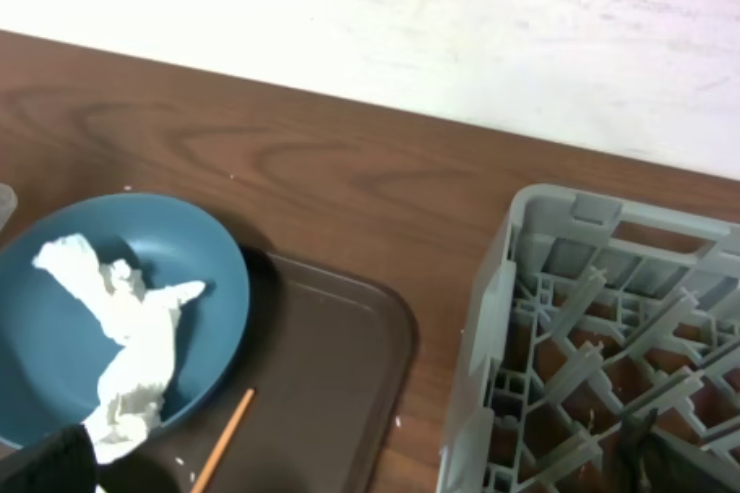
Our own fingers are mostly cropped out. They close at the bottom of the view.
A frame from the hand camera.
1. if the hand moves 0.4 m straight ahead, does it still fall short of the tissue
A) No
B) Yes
A
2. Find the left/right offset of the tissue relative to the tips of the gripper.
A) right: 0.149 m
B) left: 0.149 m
B
